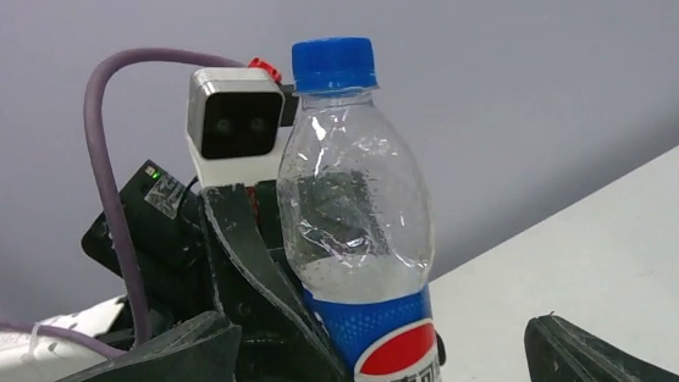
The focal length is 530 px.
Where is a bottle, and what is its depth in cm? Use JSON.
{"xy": [349, 186], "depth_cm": 19.1}
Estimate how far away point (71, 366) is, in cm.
37.5
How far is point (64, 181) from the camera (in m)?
0.599
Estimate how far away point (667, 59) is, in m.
0.788
